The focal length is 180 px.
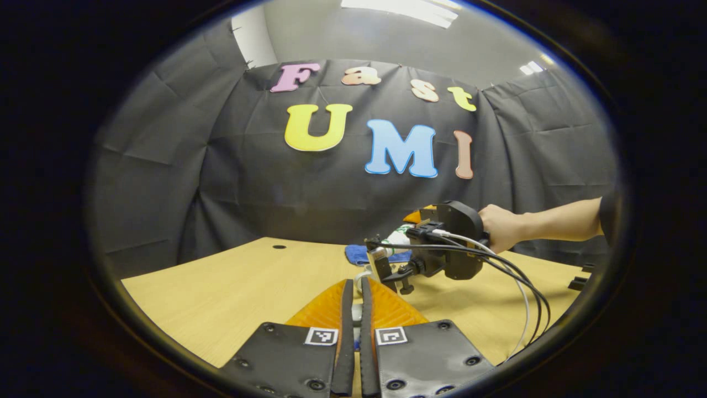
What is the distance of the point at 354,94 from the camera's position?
2.740ft

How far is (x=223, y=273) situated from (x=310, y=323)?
1.454 ft

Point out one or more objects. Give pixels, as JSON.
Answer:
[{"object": "teapot", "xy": [362, 273]}]

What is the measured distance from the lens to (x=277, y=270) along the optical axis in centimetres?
43.8

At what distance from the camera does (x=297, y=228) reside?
812 mm

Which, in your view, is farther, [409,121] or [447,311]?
[409,121]

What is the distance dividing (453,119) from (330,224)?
100.3cm

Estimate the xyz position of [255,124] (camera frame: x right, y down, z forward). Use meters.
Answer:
(-0.537, -0.470, 0.741)

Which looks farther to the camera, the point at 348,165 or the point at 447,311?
the point at 348,165

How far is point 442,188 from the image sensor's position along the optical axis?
0.832 meters

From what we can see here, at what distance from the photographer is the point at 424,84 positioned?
0.888 metres

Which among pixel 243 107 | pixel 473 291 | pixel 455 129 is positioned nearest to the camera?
pixel 473 291

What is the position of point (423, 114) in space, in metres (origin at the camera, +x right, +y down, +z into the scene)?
(0.378, -0.573, 0.857)

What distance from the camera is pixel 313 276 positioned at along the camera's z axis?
0.437m

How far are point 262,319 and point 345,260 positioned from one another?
16.14 inches

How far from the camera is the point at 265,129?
0.748m

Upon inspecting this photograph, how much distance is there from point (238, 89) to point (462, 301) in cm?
152.0

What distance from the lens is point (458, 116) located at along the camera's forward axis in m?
0.876
